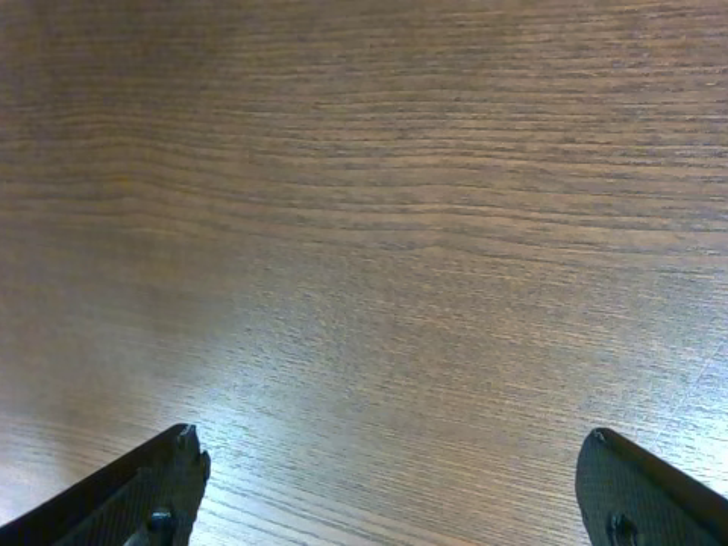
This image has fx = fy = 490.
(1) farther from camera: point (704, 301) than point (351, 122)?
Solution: No
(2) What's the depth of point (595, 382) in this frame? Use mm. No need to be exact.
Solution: The depth is 179 millimetres.
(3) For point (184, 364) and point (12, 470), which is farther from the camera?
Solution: Point (12, 470) is further away.
